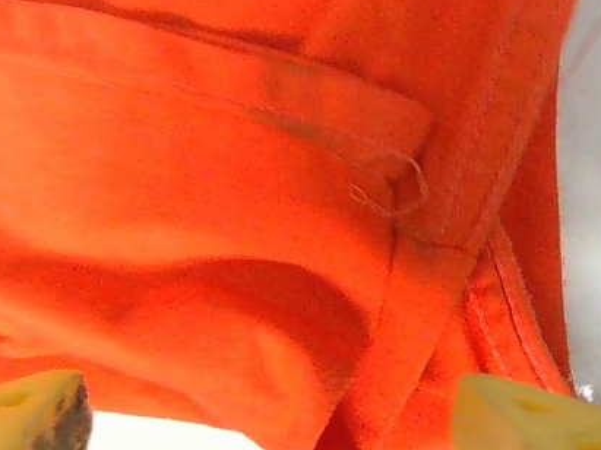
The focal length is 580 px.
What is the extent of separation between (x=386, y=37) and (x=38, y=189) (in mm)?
107

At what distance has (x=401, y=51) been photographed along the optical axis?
151 millimetres

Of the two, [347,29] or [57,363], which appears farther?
[57,363]

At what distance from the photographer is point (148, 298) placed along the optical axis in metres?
0.165

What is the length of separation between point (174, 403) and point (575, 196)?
13.2 centimetres

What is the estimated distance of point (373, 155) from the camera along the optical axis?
151mm

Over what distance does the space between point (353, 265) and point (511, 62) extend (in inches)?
2.49

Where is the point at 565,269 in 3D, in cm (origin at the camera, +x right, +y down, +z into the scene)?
(7.1, 1.2, 16.0)

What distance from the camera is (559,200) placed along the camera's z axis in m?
0.157

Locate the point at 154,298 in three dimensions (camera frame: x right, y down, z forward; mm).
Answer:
(-42, 21, 165)

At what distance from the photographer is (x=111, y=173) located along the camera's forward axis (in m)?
0.159

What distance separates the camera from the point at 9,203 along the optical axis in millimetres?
166

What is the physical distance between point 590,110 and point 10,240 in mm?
168

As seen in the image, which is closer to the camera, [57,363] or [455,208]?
[455,208]

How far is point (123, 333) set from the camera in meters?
0.163

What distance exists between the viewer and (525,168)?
0.155 metres

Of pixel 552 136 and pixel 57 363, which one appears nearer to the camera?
pixel 552 136

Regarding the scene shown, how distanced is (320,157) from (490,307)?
57 millimetres

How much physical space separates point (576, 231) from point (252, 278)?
8.8 centimetres

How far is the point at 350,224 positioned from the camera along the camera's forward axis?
15.2 cm

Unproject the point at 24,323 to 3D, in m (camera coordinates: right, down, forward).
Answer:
(-0.084, 0.030, 0.171)
